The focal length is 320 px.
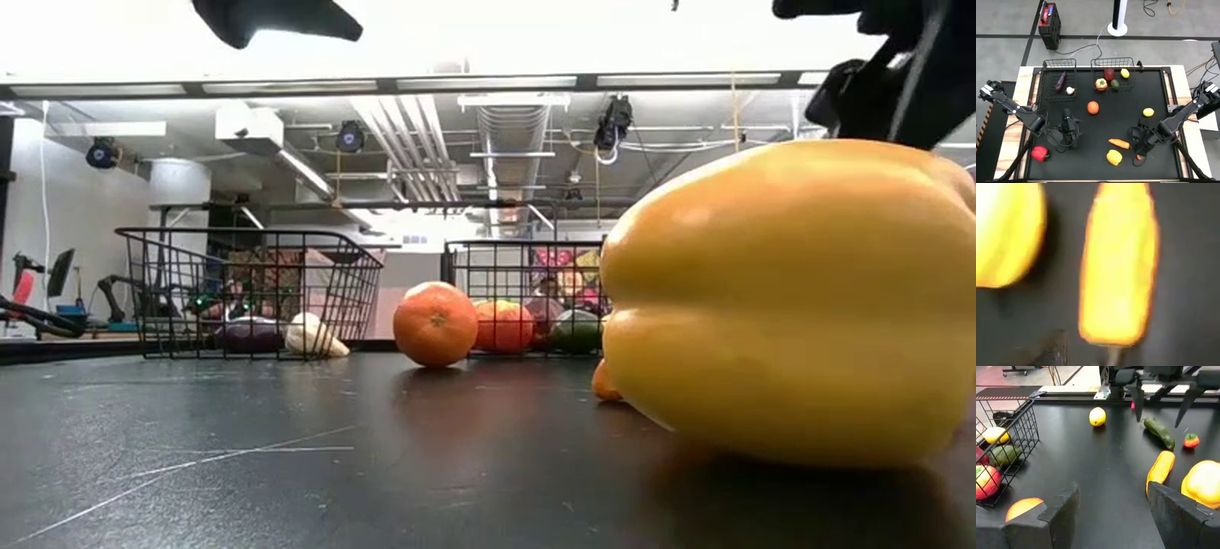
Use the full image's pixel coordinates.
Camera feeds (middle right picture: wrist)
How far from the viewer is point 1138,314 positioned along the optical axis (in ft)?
0.616

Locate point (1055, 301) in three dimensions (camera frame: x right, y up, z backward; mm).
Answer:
(-28, -19, -229)

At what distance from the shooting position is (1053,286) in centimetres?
23.1

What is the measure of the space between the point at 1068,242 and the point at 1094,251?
1.82 inches

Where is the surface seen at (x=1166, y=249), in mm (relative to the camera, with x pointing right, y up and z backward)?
(47, 17, -217)

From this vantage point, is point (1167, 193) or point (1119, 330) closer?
point (1119, 330)

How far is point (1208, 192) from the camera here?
0.219 m

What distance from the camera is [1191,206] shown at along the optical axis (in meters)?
0.220

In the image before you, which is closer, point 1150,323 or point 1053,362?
point 1053,362

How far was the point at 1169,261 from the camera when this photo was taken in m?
0.215

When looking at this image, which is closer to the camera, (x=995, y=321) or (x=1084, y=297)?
(x=1084, y=297)

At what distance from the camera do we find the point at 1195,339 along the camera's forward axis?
20.0cm

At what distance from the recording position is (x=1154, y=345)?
0.206 metres

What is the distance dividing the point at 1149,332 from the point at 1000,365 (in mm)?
139

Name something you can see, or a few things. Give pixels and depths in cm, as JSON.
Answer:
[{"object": "carrot", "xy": [1119, 249], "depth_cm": 19.1}]

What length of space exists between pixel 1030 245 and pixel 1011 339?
0.069 metres

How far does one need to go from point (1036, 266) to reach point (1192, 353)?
122 mm

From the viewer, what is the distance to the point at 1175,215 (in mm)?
221
